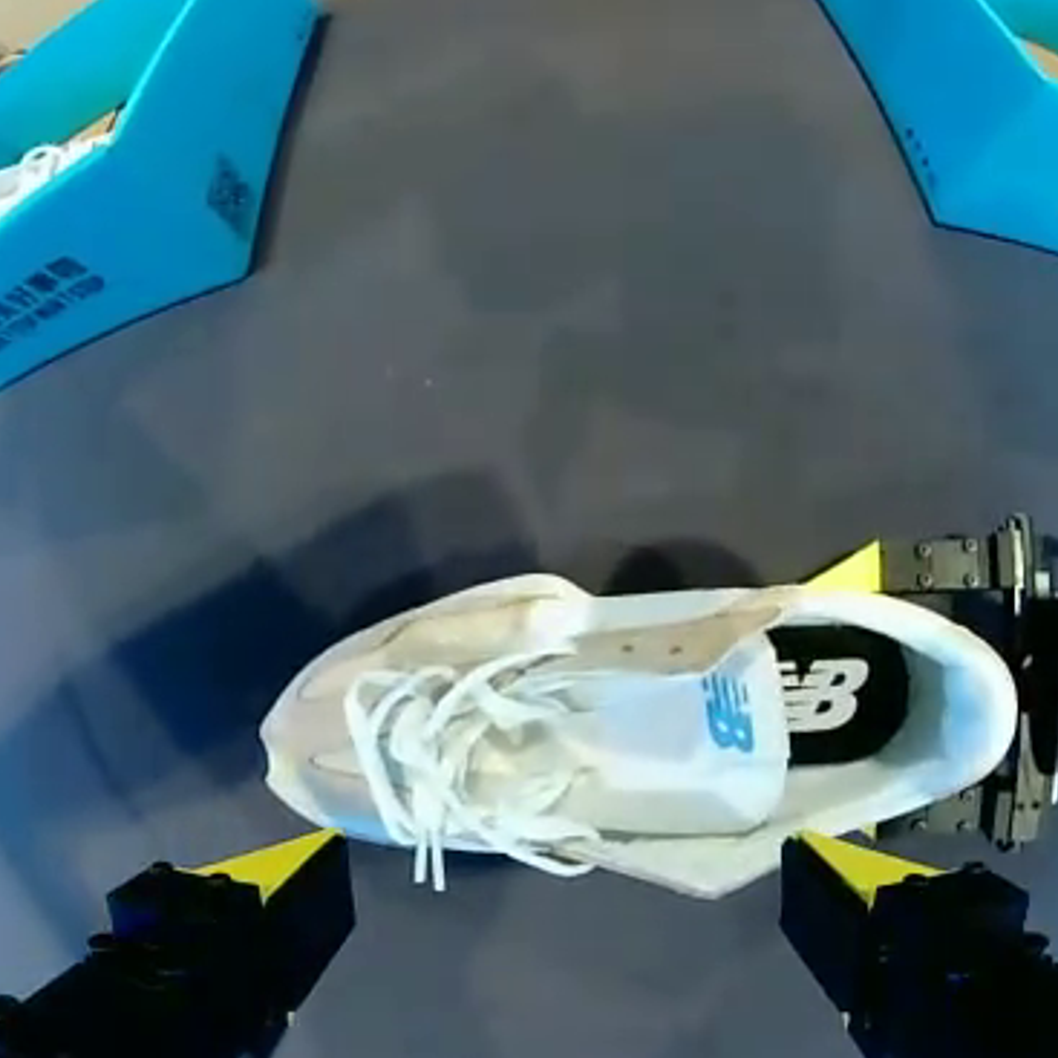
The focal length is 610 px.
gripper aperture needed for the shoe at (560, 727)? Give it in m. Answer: Around 0.089 m
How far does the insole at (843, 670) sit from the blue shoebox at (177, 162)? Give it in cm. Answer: Around 39.7 cm
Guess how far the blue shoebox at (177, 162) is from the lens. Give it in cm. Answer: Around 19.4 cm
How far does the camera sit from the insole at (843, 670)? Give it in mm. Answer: Around 227 mm
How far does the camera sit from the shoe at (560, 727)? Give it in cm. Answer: Around 18.9 cm
